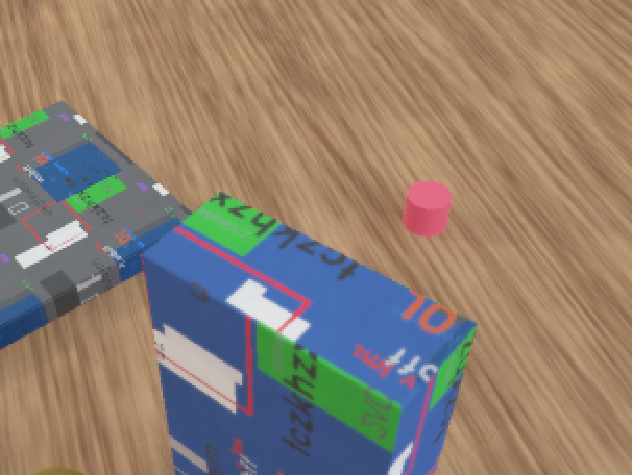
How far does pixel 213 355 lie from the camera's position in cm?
24.8

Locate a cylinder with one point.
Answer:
(426, 207)

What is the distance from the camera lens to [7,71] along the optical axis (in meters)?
0.635

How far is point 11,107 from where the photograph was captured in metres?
0.602

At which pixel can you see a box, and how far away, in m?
(301,415), 0.236 m

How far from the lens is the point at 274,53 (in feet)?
2.156

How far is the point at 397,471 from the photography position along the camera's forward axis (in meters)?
0.232

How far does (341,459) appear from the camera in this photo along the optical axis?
9.31 inches

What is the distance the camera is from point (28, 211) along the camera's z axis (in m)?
0.497
